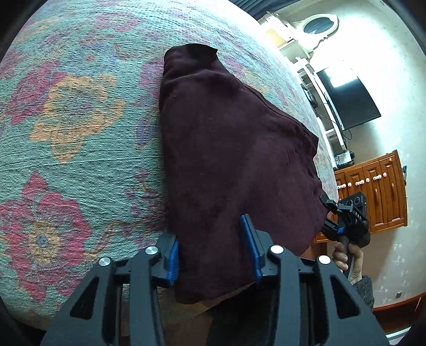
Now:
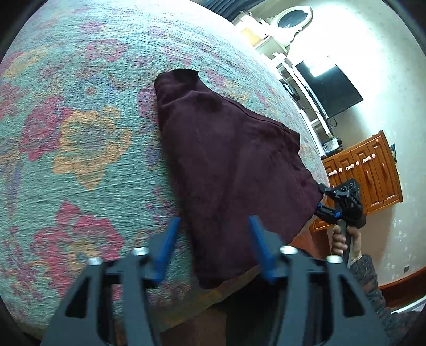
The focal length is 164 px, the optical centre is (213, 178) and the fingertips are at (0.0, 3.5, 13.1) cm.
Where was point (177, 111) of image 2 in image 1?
[184, 88]
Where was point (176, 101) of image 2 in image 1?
[186, 77]
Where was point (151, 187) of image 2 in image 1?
[135, 170]
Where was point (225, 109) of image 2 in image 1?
[243, 96]
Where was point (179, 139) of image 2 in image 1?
[181, 120]
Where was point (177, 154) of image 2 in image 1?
[175, 136]
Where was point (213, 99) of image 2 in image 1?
[231, 83]
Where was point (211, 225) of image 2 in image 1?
[203, 226]
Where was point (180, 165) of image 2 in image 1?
[176, 149]
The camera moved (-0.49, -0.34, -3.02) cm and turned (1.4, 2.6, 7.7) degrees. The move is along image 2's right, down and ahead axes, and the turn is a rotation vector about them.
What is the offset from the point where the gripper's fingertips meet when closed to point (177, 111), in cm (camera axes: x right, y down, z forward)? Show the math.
Same point in image 1: (184, 88)
Lens distortion: too large to triangulate
Estimated depth ≈ 14.8 cm
Right of the camera ≈ -3.5 cm
Down from the camera ≈ -6.5 cm
From the fingertips = (right, down, depth) − fingertips = (-3.5, -6.5, 14.8) − (0.0, 3.5, 13.1) = (-3.5, -10.0, 1.7) cm
If I closed now, would that point be between the fingertips? no
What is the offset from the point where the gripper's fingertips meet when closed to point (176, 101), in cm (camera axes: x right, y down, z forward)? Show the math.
Same point in image 1: (186, 77)
Lens distortion: too large to triangulate
Estimated depth ≈ 15.4 cm
Right of the camera ≈ -3.8 cm
Down from the camera ≈ -8.0 cm
From the fingertips = (right, down, depth) − fingertips = (-3.8, -8.0, 15.4) − (0.0, 3.5, 13.1) = (-3.8, -11.5, 2.3) cm
If I closed now, would that point be between the fingertips? no
